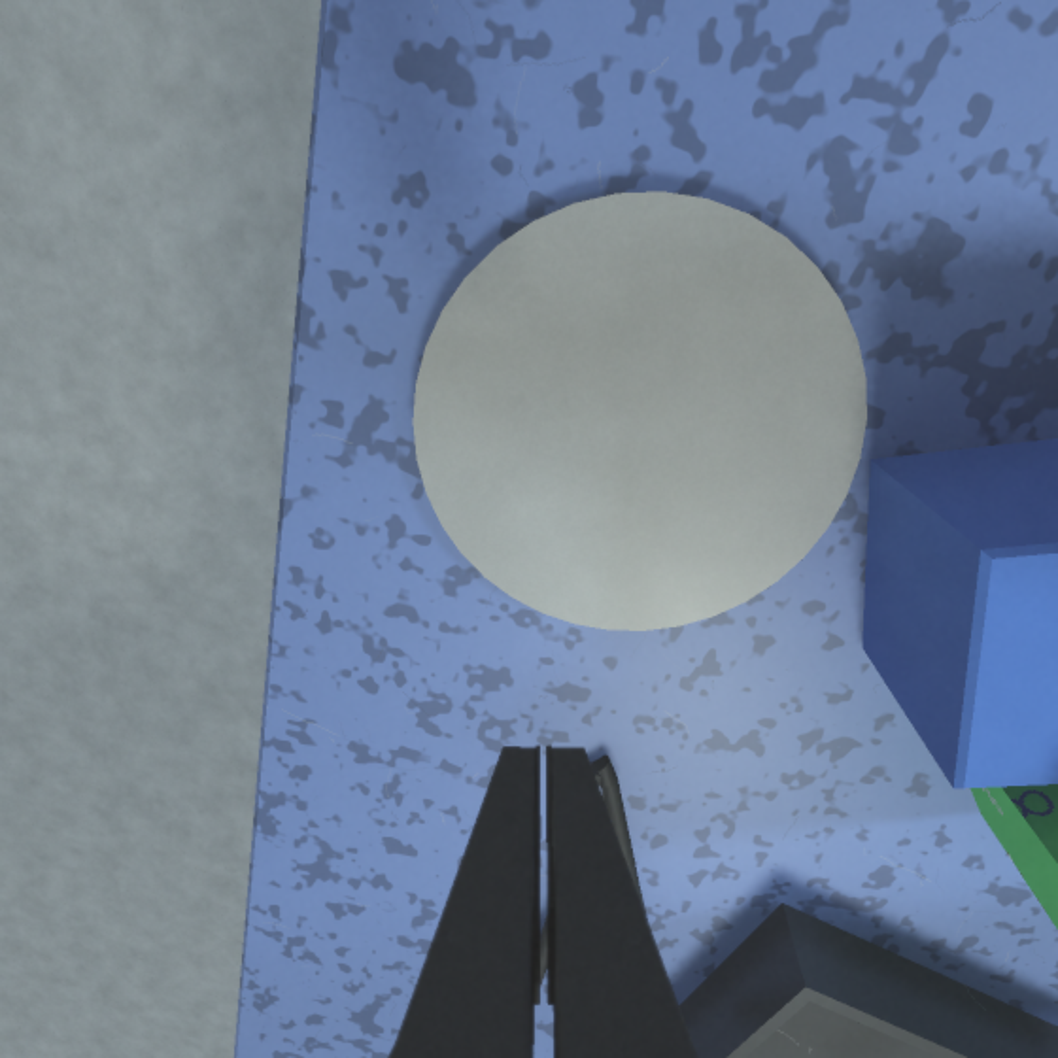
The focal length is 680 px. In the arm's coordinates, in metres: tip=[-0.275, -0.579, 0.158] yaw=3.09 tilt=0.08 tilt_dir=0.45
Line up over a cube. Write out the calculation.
Cube: at (970, 605)
Where the gripper would land: (566, 543)
Error right in the image ≈ 0.072 m
Error up in the image ≈ 0.011 m (measured in the arm's xy plane; from this camera angle, the point appears below the landing spot)
Image right, in the arm's axes = (cos(yaw), sin(yaw)) = (cos(3.09), sin(3.09)) = (-0.999, 0.052)
Image up, in the arm's axes = (-sin(yaw), cos(yaw)) = (-0.052, -0.999)
Move = error right × image right + error up × image up = 0.072 × (-0.999, 0.052) + 0.011 × (-0.052, -0.999) = (-0.072, -0.007) m
Target = tip + move = (-0.275, -0.579) + (-0.072, -0.007) = (-0.347, -0.586) m
Distance to move = √((-0.072)² + (-0.007)²) = 0.072 m
Lined up before moving (within 0.02 m)? 0.072 ≥ 0.02, so no
